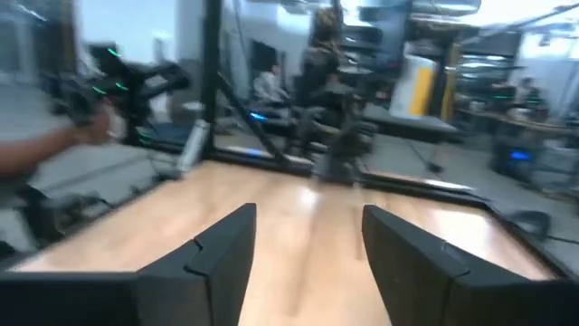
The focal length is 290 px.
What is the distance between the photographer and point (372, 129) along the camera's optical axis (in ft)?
1.858

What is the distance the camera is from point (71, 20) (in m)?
3.626

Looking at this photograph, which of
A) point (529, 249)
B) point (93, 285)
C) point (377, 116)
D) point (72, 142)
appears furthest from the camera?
point (377, 116)

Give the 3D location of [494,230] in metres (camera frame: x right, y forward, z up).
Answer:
(0.426, 0.594, -0.136)

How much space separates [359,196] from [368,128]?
18.8cm

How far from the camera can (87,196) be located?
43.7 cm

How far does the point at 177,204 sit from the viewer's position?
1.798 feet

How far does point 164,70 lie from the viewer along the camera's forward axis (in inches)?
32.12

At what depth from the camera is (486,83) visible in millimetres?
3897

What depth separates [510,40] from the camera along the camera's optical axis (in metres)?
3.737

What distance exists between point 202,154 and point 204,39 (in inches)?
11.40

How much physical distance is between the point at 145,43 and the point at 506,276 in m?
4.116

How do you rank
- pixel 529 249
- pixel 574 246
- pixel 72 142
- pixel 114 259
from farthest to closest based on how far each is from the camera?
pixel 574 246 → pixel 72 142 → pixel 529 249 → pixel 114 259

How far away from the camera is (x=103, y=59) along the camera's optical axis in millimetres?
691

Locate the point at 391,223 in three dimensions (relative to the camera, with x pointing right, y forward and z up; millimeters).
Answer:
(31, 87, -18)

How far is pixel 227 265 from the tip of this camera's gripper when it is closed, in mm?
47

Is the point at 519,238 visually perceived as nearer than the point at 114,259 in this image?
No

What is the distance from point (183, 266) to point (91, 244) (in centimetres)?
43.6

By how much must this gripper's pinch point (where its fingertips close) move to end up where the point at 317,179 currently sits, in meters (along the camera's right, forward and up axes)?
(0.067, 0.640, -0.022)

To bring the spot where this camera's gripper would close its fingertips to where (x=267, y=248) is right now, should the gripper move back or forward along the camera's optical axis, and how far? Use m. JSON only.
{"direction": "forward", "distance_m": 0.337}

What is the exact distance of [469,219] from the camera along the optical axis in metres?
0.633

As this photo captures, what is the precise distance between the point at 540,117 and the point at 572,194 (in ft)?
3.159

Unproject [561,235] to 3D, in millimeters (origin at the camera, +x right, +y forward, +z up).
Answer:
(2225, 2347, -582)

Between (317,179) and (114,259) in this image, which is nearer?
(114,259)

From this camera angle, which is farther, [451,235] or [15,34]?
[15,34]

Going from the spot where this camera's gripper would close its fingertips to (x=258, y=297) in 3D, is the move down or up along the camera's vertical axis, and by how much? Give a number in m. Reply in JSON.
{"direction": "down", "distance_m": 0.142}

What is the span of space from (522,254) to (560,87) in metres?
4.272
